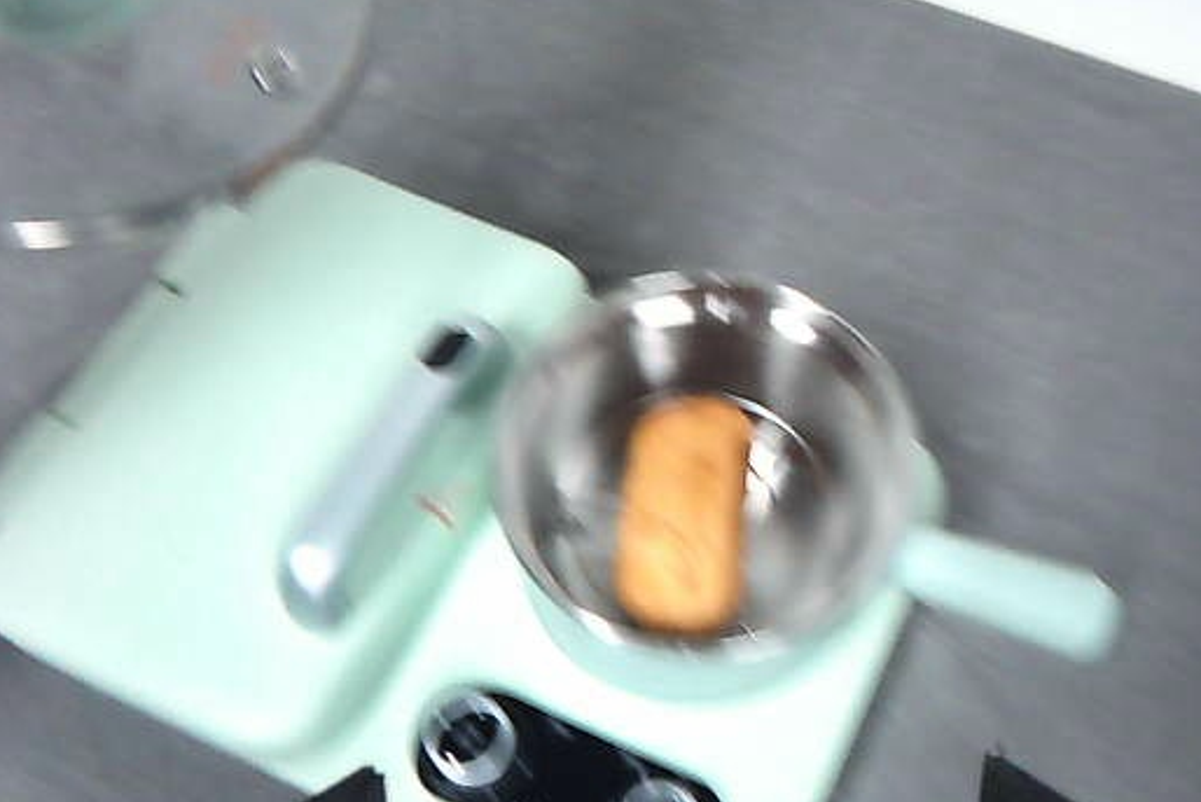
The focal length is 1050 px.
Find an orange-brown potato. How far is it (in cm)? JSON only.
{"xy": [681, 515], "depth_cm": 37.7}
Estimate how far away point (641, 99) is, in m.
0.628
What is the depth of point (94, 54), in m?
0.631
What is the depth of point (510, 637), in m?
0.447
